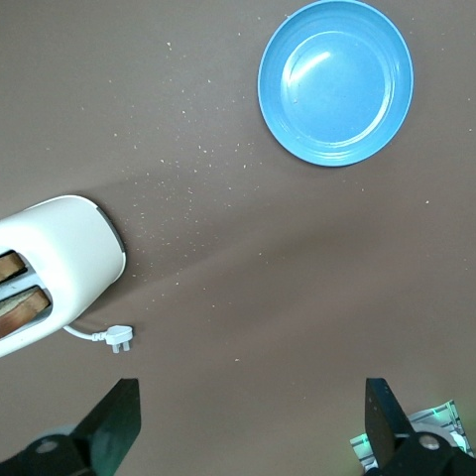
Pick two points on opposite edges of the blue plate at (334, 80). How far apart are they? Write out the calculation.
Actual size ≈ 20.0 cm
Edges: (257, 83), (414, 83)
Apparent size = 414 - 257 = 157 px
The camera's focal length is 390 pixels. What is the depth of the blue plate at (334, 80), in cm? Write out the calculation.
Distance = focal length × actual size / apparent size = 390 × 20.0 / 157 = 49.7 cm
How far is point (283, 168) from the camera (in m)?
0.53
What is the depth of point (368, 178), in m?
0.55
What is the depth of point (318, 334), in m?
0.61
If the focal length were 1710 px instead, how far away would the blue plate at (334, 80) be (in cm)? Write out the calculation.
Distance = focal length × actual size / apparent size = 1710 × 20.0 / 157 = 217.8 cm
